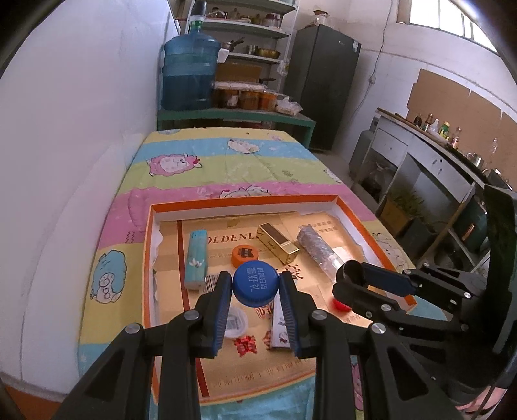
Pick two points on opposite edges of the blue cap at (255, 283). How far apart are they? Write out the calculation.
Physical size ≈ 3.0 cm
Edges: (255, 260), (255, 307)
Apparent size = 307 - 260 = 47 px
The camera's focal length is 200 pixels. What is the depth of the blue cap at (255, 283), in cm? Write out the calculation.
Distance from the camera = focal length × physical size / apparent size = 200 × 3.0 / 47 = 12.8 cm
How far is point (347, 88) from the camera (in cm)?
160.5
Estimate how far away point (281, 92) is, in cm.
177.8
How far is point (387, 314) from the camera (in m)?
0.091
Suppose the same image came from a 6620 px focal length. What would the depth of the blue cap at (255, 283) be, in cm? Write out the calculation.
Distance from the camera = focal length × physical size / apparent size = 6620 × 3.0 / 47 = 422.6 cm
